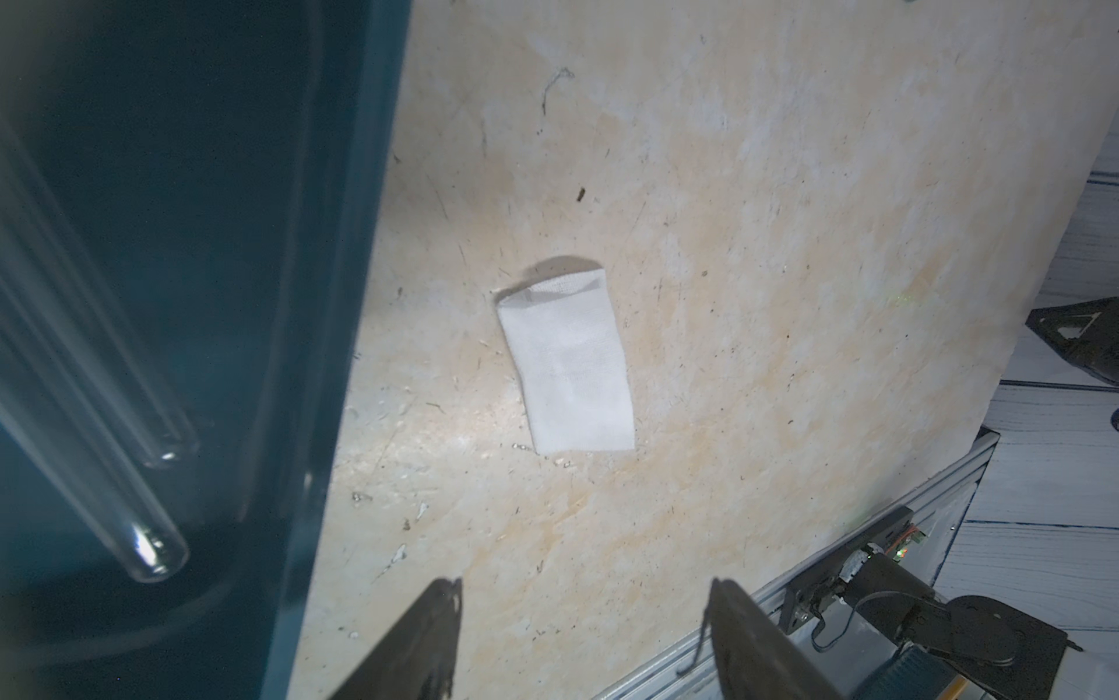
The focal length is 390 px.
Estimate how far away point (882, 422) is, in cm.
35.2
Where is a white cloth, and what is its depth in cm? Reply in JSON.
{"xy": [557, 317], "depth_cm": 15.7}
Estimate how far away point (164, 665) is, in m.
0.135
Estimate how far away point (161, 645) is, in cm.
13.3
